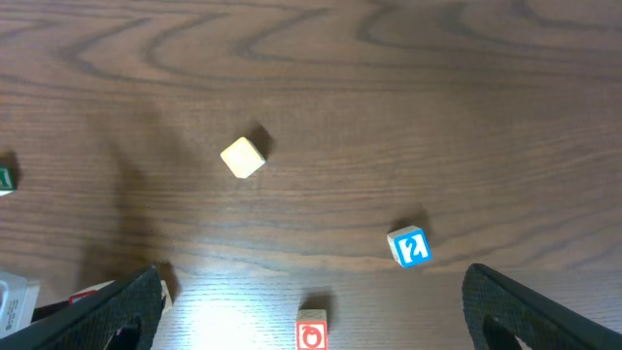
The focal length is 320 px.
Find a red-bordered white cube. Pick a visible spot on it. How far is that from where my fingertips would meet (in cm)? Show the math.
Where the fingertips would meet: at (307, 289), depth: about 9.5 cm
Red-bordered white cube: at (312, 327), depth: about 29.8 cm
Ahead = object depth - fingertip depth = 29.8 - 9.5 = 20.3 cm
Right of the fingertips: about 0.4 cm
Down from the fingertips: about 11.1 cm
Straight-line distance = sqrt(ahead^2 + right^2 + down^2) = sqrt(20.3^2 + 0.4^2 + 11.1^2) = 23.1 cm
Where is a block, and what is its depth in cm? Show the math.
Location: (406, 239)
Edges: (402, 229), (416, 264)
Apparent span = sqrt((416 - 402)^2 + (264 - 229)^2) = 38 px
Real span: about 3.5 cm
Distance = focal length * real span / apparent span = 320 * 3.5 / 38 = 29.5 cm
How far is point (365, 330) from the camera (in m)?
0.325
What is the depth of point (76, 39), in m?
0.356
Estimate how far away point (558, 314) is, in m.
0.063
